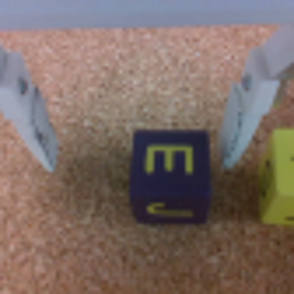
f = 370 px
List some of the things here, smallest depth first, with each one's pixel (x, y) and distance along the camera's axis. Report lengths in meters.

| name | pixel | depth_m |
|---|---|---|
| yellow cube | [278, 166] | 0.160 |
| dark purple cube | [169, 169] | 0.162 |

